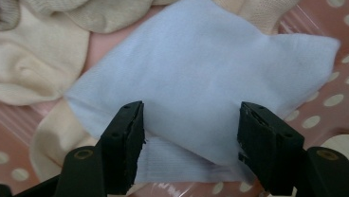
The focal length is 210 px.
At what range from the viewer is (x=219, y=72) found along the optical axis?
113mm

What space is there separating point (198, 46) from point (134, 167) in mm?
70

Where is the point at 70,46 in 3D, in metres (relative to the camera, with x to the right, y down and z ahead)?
(-0.063, -0.031, 0.126)

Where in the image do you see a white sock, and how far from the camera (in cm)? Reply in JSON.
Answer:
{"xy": [200, 81], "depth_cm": 11.3}

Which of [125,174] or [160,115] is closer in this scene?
[125,174]

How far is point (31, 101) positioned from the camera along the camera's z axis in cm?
12.4

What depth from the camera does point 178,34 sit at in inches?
4.39

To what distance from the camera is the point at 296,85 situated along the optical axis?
0.345ft

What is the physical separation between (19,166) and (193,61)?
0.120 m

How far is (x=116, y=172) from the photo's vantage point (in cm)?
7.0

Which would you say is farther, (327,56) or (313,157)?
(327,56)

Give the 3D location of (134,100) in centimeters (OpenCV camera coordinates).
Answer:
(-1.9, 0.1, 9.8)

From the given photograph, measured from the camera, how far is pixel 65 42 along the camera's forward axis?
125mm

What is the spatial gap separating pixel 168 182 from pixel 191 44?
3.44 inches

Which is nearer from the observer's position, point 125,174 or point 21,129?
point 125,174

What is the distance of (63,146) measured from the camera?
12.9 cm

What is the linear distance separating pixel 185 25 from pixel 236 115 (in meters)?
0.055

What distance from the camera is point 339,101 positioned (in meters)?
0.099
